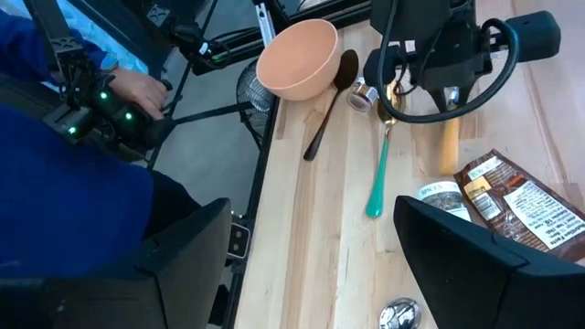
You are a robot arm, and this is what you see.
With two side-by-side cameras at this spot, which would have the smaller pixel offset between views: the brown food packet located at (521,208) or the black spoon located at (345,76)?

The black spoon.

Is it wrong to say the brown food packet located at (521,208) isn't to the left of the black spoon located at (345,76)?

No.

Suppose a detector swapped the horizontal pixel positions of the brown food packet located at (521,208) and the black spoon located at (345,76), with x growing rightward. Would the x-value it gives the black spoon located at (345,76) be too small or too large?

Too large.

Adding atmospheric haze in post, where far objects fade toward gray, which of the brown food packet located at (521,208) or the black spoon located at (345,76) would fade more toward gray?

The black spoon.

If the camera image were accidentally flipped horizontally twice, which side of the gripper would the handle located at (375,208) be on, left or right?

Right.

